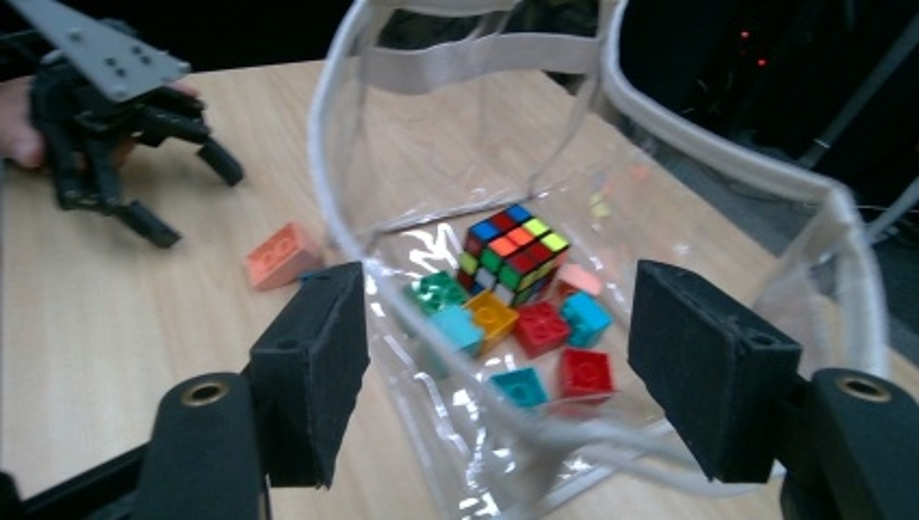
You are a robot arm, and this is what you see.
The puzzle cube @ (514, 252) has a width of 0.071 m.
